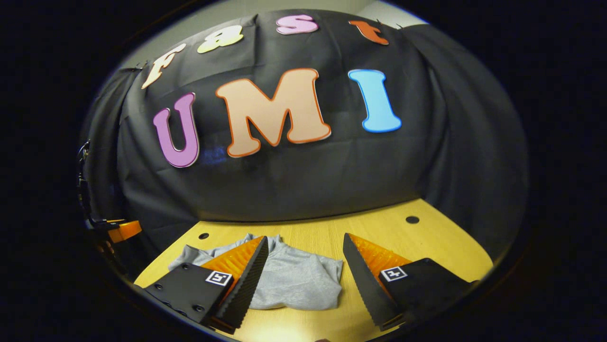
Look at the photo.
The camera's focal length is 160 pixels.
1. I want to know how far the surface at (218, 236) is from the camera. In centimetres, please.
about 51.5 cm
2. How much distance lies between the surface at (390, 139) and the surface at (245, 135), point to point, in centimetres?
about 49.1 cm
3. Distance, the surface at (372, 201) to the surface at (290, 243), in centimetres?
about 33.8 cm
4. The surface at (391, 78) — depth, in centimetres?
about 43.0 cm
